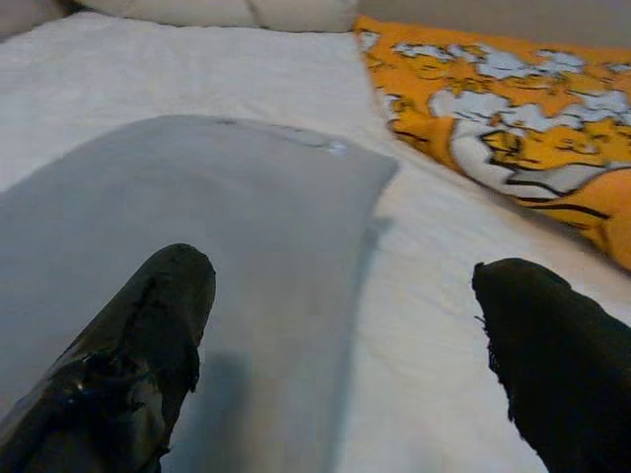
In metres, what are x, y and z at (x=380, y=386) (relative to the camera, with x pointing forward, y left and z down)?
(0.275, -0.046, 0.104)

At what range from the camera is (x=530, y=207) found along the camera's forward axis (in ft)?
1.388

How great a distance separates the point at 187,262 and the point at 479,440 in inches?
9.60

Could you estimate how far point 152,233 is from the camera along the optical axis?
0.576 ft

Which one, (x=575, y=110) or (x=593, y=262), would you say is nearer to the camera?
(x=593, y=262)

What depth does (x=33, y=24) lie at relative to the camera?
0.830 meters

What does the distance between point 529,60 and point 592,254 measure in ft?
2.187

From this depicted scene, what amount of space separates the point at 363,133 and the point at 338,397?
1.303 ft

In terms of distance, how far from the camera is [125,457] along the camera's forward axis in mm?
61

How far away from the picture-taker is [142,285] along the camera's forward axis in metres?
0.077

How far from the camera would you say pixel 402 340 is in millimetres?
306

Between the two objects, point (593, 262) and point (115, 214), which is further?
point (593, 262)

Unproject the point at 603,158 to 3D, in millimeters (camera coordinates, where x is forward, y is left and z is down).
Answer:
(540, -395, -105)

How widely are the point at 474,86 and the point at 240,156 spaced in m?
0.636

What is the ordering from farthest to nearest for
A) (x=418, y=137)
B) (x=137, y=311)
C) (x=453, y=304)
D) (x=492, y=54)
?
(x=492, y=54) → (x=418, y=137) → (x=453, y=304) → (x=137, y=311)

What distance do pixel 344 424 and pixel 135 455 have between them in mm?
214

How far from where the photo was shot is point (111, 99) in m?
0.587

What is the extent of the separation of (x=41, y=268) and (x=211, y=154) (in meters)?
0.108

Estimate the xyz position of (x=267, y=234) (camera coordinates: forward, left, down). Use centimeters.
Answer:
(19.8, 2.2, 0.0)

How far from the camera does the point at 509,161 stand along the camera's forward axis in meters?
0.448

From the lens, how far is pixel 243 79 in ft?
2.249

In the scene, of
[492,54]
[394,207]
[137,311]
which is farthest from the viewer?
[492,54]

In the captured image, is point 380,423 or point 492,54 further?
point 492,54
